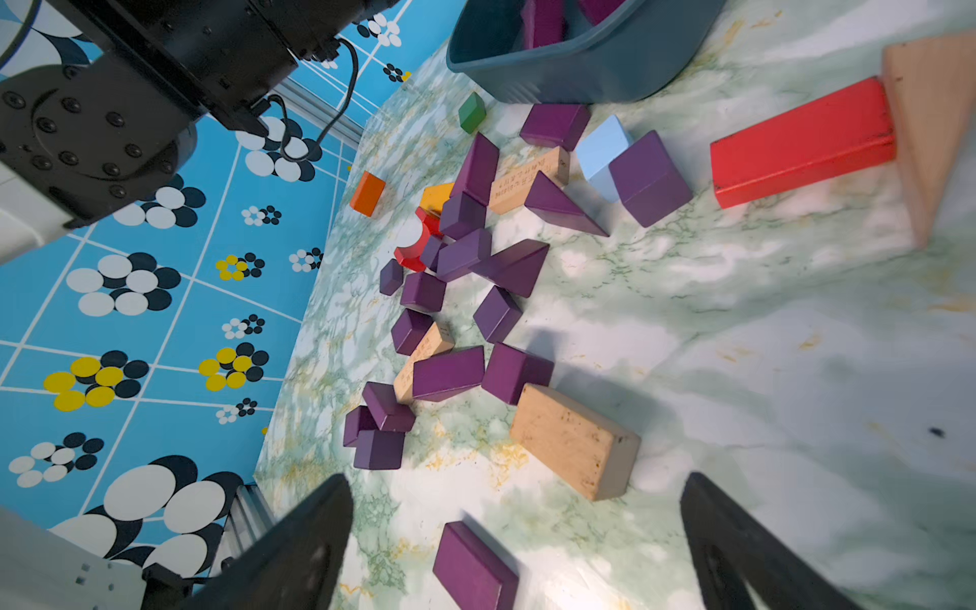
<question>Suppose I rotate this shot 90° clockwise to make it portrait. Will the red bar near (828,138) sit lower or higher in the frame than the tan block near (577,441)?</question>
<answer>Lower</answer>
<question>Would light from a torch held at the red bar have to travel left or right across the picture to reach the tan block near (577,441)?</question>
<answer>Left</answer>
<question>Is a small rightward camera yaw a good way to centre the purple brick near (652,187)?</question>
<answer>Yes</answer>
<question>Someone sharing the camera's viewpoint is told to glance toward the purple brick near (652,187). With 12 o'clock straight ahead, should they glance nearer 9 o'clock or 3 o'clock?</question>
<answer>3 o'clock</answer>
